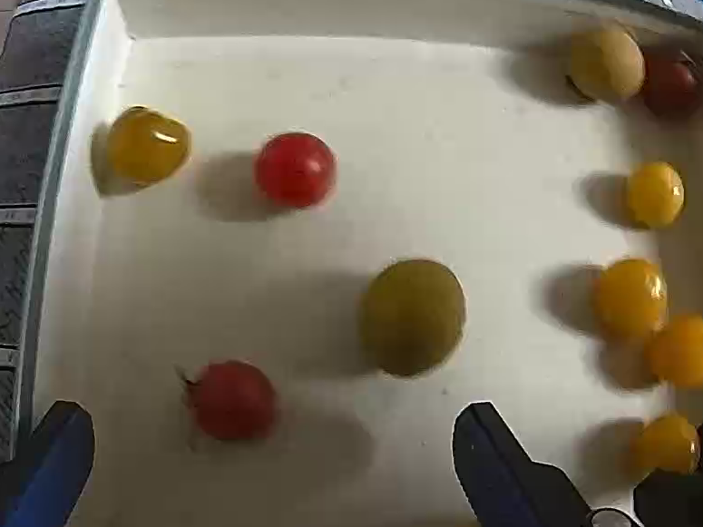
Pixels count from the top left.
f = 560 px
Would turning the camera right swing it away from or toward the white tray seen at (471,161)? toward
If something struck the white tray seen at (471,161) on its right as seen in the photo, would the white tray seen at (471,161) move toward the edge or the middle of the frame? the middle
